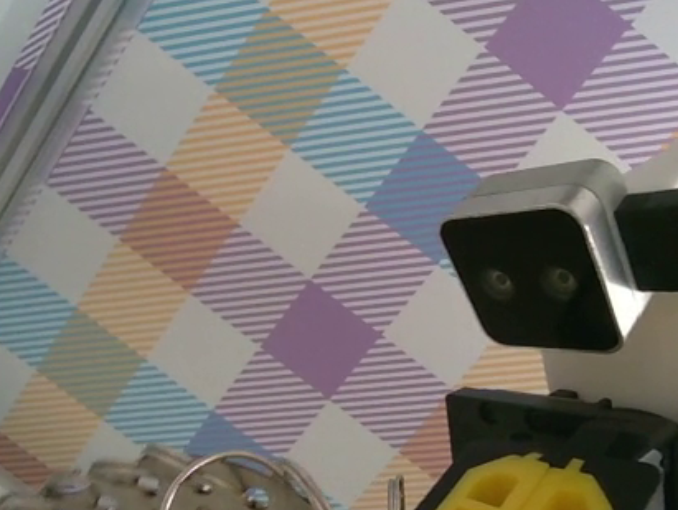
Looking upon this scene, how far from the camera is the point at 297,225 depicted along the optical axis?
63.1cm

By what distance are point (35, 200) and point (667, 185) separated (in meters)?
0.651

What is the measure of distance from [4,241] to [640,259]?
26.69 inches

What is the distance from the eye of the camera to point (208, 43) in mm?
619

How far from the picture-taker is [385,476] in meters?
0.653

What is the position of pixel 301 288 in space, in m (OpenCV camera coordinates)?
(-0.036, 0.033, 0.639)

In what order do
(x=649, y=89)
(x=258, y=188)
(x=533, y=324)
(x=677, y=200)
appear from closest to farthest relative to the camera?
(x=677, y=200) < (x=533, y=324) < (x=649, y=89) < (x=258, y=188)

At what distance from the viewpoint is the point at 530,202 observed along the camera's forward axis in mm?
145

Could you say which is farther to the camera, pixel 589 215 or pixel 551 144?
pixel 551 144

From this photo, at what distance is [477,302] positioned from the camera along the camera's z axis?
17.0 centimetres

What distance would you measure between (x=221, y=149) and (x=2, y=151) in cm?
20.3

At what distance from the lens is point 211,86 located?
625mm

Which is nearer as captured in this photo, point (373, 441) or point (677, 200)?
point (677, 200)

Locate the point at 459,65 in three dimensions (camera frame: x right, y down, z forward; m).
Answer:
(0.107, -0.166, 0.580)

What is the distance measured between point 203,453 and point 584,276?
613 mm

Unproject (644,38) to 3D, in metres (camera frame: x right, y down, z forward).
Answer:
(0.260, -0.184, 0.546)

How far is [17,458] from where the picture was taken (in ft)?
2.378

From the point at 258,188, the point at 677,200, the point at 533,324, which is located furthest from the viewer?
the point at 258,188

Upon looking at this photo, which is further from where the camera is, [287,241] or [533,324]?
[287,241]

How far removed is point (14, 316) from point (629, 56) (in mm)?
650

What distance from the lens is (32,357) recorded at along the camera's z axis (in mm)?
703

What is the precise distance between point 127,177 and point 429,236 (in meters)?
0.298

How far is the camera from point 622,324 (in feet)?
0.477
